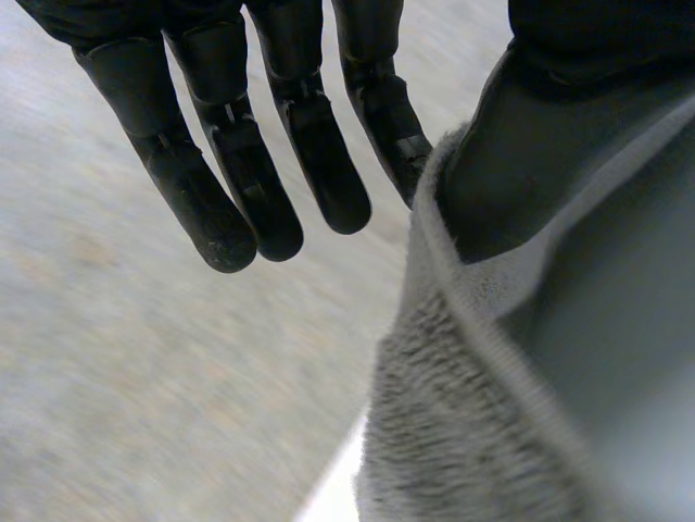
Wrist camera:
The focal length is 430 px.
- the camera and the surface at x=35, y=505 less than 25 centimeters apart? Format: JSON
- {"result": false}
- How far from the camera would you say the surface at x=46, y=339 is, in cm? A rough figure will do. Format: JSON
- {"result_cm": 49}
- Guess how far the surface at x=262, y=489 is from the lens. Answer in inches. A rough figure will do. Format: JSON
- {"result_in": 21}
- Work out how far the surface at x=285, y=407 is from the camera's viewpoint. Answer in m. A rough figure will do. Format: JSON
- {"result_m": 0.55}
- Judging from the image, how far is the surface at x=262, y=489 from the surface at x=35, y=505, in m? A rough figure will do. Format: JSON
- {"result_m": 0.24}
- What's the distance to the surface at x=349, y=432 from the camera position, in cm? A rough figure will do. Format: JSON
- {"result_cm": 56}
